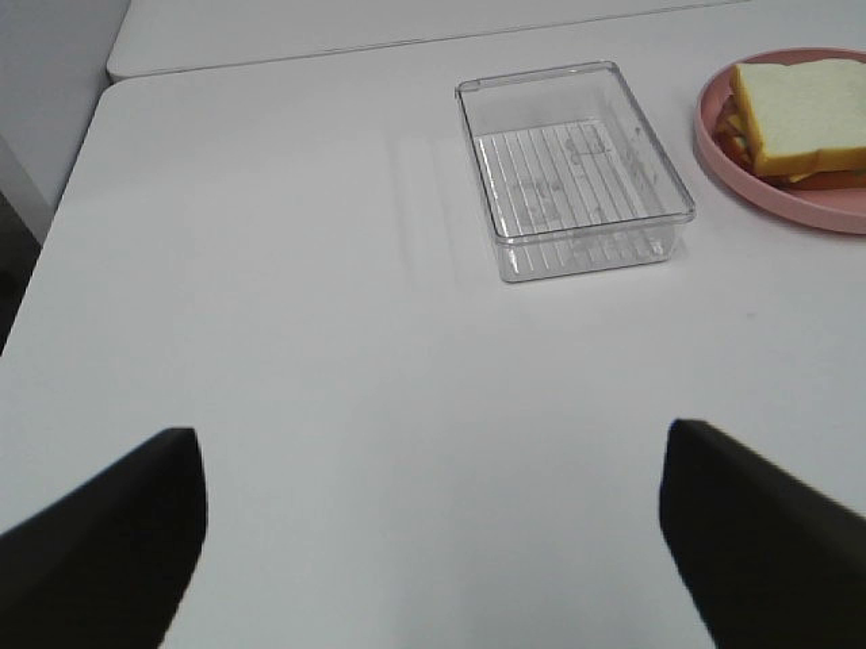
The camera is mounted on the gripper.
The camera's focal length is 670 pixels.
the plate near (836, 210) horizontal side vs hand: Right
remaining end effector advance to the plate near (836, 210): 13.5 in
